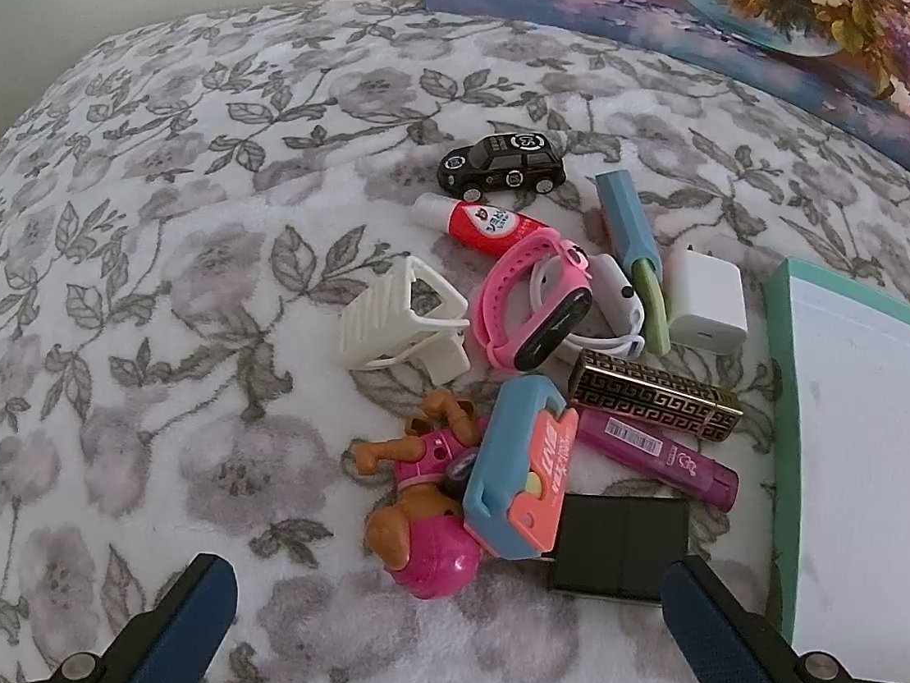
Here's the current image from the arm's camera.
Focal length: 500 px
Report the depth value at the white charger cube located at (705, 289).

Somewhere near 21.6 centimeters.

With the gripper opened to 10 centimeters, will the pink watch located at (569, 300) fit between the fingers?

yes

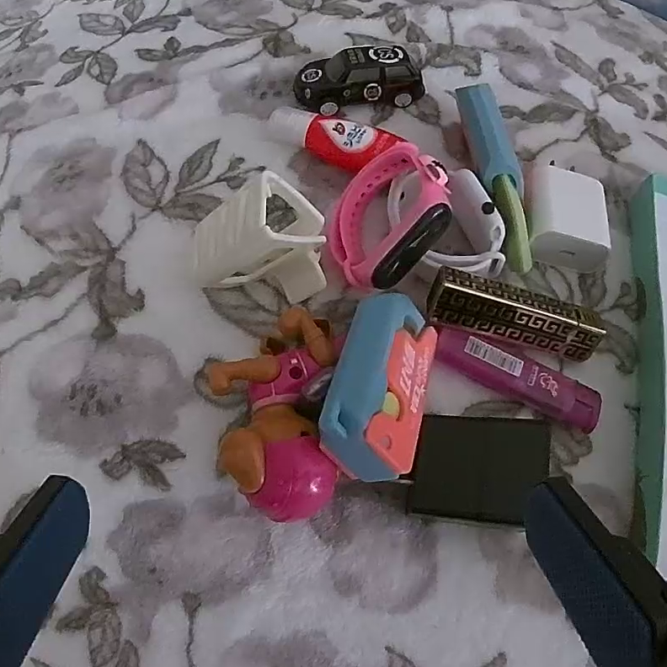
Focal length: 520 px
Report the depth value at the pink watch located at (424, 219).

Somewhere near 19.9 centimeters.

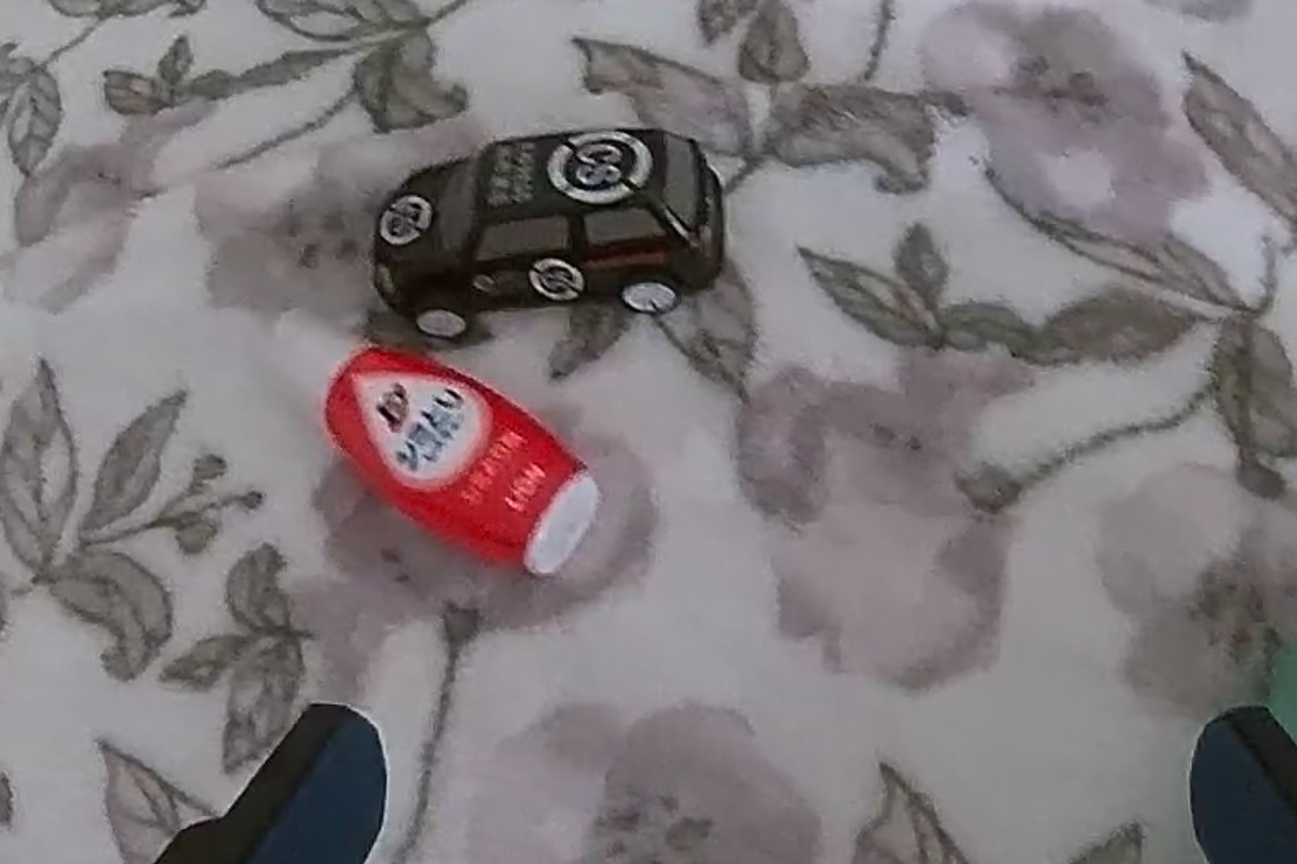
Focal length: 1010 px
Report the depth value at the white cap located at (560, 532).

Somewhere near 17.5 centimeters.

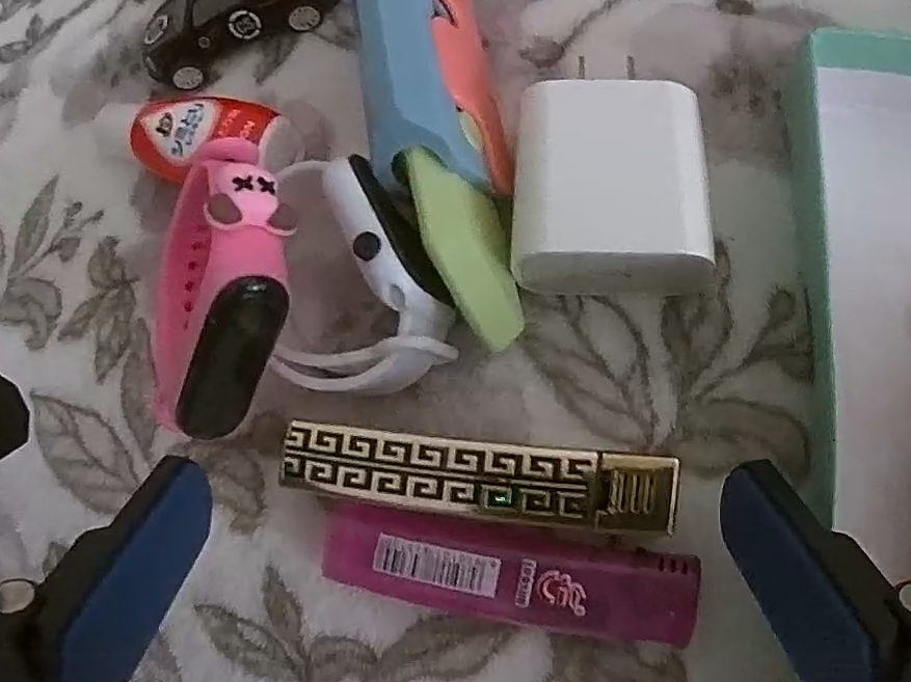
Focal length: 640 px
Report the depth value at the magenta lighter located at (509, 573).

Somewhere near 11.9 centimeters.

